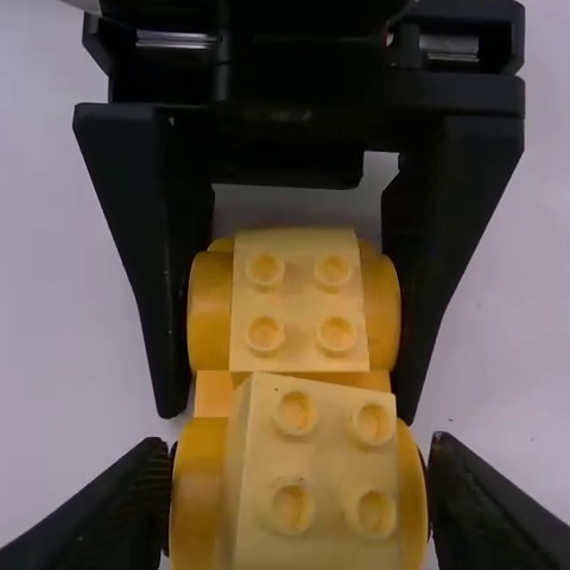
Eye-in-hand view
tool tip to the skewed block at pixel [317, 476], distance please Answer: 0.3in
